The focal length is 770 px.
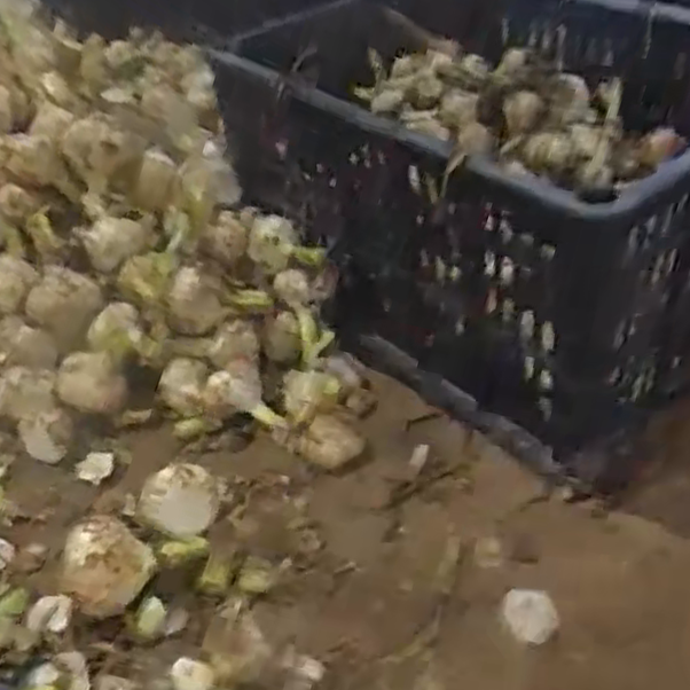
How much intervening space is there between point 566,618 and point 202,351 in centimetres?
37.0

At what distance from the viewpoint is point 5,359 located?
0.698m

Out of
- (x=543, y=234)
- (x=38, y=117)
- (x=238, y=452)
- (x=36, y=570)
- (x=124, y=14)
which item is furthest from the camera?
(x=124, y=14)

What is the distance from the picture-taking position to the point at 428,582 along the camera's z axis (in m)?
0.526

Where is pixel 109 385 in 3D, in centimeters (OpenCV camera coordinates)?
(-19.8, 3.5, 67.2)

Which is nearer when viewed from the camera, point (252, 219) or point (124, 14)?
point (252, 219)

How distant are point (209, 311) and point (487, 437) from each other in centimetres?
26.3

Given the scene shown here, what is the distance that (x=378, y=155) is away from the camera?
0.574 meters

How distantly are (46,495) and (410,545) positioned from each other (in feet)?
0.981

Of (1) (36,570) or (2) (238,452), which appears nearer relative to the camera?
(1) (36,570)

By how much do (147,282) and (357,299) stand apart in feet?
0.599

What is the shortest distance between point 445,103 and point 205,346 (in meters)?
0.291

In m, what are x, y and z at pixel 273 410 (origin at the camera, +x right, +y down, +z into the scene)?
(-0.059, 0.055, 0.648)

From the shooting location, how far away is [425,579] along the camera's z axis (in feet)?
1.735

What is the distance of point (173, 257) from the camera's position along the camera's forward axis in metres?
0.685

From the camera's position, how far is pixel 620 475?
1.805 ft

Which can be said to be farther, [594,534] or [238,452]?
[238,452]

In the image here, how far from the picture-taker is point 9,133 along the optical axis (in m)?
0.781

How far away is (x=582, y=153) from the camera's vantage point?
2.073 ft

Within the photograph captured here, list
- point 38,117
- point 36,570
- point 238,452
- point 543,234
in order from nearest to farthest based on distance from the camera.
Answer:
point 543,234, point 36,570, point 238,452, point 38,117

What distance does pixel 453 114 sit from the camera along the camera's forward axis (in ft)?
2.197

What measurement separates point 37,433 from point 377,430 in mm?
282

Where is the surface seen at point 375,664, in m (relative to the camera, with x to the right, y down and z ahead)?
(0.019, 0.204, 0.482)
